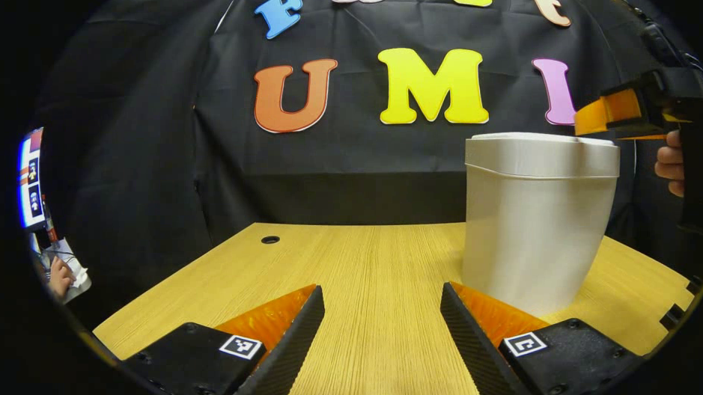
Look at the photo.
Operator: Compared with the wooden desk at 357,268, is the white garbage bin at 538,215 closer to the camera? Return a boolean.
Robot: True
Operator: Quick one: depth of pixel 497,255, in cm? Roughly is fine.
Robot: Approximately 22 cm
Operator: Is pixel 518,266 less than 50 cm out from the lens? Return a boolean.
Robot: True
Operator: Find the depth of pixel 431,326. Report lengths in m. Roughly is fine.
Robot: Approximately 0.27 m
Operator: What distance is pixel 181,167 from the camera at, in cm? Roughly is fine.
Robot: Approximately 66 cm
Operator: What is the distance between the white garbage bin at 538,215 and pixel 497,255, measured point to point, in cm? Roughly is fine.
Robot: Approximately 7 cm
